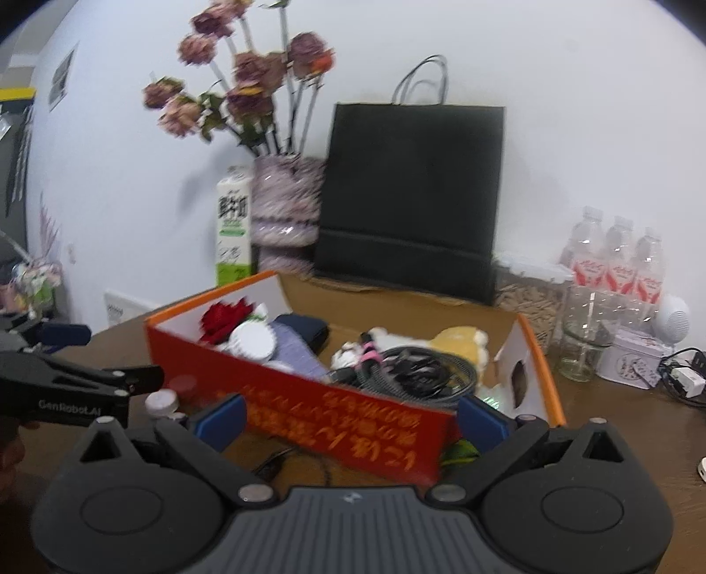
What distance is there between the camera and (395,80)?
1.482 ft

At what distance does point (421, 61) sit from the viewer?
0.42 metres

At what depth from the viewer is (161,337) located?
0.23 metres

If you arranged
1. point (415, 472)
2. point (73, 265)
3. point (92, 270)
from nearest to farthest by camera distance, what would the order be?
point (415, 472)
point (92, 270)
point (73, 265)

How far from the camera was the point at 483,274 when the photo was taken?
0.40 m

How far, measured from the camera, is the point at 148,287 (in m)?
0.86

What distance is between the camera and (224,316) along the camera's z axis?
0.28 meters

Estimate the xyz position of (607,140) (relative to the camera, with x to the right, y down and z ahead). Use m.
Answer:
(0.407, -0.288, 0.349)

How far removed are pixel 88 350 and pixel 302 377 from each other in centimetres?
33.4

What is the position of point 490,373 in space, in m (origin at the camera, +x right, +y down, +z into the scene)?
(0.156, 0.062, 0.352)

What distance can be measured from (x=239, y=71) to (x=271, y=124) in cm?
10.2

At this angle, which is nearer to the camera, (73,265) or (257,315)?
(257,315)

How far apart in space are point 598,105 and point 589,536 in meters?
0.60

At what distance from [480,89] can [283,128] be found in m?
0.34

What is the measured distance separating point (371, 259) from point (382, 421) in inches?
12.10

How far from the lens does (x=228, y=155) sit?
2.041ft

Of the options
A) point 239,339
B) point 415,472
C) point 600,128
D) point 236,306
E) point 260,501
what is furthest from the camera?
point 600,128

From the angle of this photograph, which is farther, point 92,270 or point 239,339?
point 92,270

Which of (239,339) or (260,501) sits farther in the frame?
(239,339)

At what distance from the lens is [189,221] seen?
71.7 centimetres

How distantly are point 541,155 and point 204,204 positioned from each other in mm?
701

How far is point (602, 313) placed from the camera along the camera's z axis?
358 mm

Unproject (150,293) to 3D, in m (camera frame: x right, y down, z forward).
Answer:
(-0.622, -0.078, 0.864)
